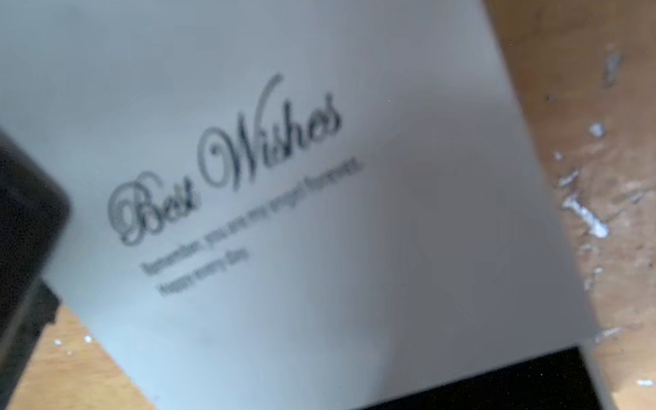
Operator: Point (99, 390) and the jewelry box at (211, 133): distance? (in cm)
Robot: 12.1
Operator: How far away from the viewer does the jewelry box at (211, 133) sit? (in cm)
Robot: 6.2
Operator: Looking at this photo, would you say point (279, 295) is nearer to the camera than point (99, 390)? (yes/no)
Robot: yes
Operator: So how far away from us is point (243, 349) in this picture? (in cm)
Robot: 7.3
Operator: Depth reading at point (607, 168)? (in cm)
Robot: 8.3
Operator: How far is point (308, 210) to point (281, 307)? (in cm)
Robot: 1.6
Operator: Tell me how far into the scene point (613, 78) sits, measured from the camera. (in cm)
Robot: 7.7
